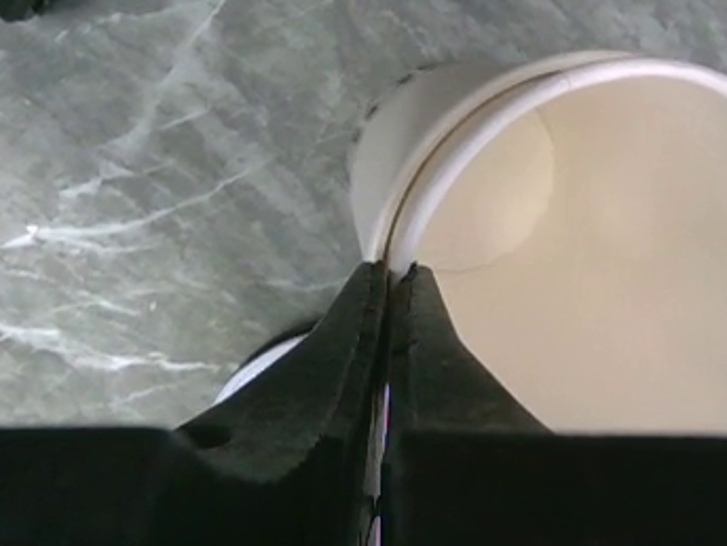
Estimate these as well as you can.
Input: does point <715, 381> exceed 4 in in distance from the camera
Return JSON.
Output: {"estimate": true}
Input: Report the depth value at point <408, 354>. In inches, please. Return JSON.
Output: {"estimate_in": 4.0}
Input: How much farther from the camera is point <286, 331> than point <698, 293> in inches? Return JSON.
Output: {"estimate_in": 4.0}
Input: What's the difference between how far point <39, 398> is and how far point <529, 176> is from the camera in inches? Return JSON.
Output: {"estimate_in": 2.6}
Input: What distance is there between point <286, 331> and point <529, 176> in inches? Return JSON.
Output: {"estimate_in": 4.2}
